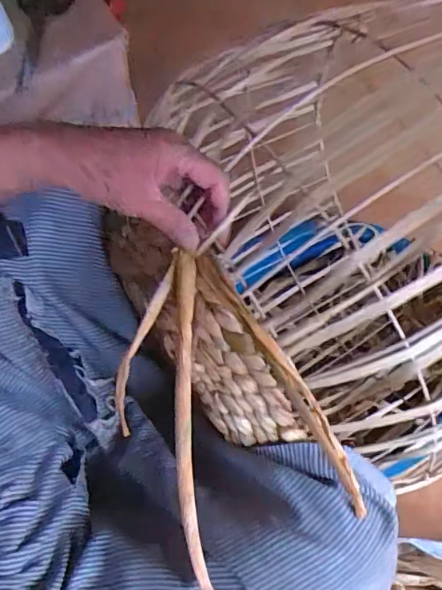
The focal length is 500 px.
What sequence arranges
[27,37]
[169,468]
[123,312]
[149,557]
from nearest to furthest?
[149,557] → [169,468] → [123,312] → [27,37]

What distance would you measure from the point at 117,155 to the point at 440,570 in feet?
2.248

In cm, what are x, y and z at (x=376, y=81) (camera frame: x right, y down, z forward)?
(12.2, -16.2, 41.6)

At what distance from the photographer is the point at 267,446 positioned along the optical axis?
17.21 inches

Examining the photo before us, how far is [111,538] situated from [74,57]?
0.581m

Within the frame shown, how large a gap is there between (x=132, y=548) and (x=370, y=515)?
20.9 cm

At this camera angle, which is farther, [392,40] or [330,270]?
[392,40]

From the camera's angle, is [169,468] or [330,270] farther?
[169,468]

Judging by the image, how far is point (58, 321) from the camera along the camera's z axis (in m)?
0.544

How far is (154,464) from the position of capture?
1.557ft

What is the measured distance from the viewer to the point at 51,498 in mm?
418

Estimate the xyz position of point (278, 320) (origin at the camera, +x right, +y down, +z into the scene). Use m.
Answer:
(0.046, 0.022, 0.396)

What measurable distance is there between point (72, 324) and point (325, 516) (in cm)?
33.7

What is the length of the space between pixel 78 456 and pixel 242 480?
168 mm

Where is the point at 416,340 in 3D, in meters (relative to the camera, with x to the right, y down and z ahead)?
(0.149, 0.037, 0.376)

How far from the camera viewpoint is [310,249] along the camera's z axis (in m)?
0.386

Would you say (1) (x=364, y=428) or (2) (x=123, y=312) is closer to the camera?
(1) (x=364, y=428)

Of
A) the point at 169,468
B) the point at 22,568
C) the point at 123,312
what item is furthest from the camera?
the point at 123,312

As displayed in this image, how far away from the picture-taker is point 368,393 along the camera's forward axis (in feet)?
1.296

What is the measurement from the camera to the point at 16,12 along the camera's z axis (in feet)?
2.366

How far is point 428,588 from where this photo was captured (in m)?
0.633

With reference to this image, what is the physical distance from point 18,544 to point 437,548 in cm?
56.6

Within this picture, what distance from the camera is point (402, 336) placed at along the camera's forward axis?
377 millimetres
